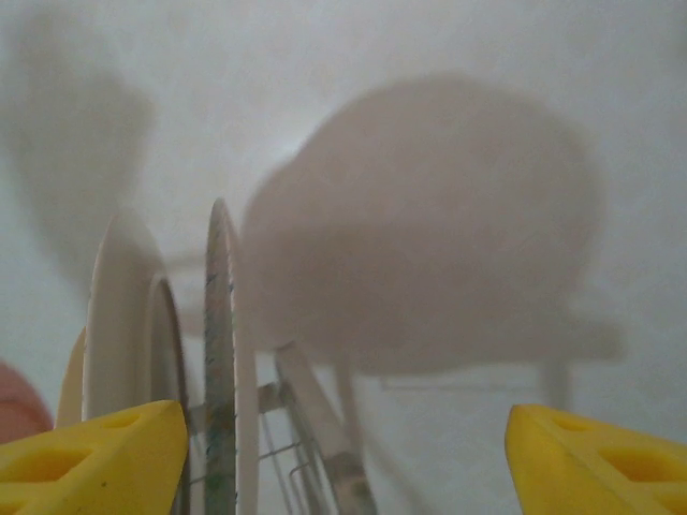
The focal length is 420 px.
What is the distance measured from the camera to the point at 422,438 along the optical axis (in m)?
0.46

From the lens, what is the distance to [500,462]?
0.43 metres

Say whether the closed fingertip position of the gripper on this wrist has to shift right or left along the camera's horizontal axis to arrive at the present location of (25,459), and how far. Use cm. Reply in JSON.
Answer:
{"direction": "left", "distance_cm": 5.2}

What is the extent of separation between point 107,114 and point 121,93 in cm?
3.2

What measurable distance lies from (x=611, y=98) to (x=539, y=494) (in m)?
0.30

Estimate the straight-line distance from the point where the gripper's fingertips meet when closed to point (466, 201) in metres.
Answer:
0.28

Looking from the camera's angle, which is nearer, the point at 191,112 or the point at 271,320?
the point at 191,112

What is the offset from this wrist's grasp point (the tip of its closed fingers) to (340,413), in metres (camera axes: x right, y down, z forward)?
(-0.003, 0.139, 0.390)

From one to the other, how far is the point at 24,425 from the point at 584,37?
43.8 centimetres

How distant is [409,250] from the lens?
0.38 meters

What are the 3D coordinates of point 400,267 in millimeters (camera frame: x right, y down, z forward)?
(53, 6, 388)

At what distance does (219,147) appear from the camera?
15.84 inches

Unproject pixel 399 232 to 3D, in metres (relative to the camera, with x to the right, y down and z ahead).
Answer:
(0.050, -0.026, 0.375)

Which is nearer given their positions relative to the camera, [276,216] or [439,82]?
[439,82]

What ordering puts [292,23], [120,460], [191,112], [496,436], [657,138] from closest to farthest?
[120,460] < [657,138] < [292,23] < [191,112] < [496,436]

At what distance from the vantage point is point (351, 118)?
0.35m

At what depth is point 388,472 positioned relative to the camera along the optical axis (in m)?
0.49

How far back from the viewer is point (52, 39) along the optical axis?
0.42 m

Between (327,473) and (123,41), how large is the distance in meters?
0.41

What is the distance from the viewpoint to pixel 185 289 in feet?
1.61

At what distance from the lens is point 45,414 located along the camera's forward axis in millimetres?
291

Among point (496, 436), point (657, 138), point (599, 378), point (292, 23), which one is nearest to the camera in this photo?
point (657, 138)

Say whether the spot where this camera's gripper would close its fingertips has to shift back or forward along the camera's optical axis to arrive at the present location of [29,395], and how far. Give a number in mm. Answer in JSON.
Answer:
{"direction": "forward", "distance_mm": 181}

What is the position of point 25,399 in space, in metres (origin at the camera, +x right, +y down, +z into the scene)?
(-0.202, 0.088, 0.266)

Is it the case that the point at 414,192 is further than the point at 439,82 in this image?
Yes

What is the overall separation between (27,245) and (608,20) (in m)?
0.69

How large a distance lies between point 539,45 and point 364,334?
0.29 meters
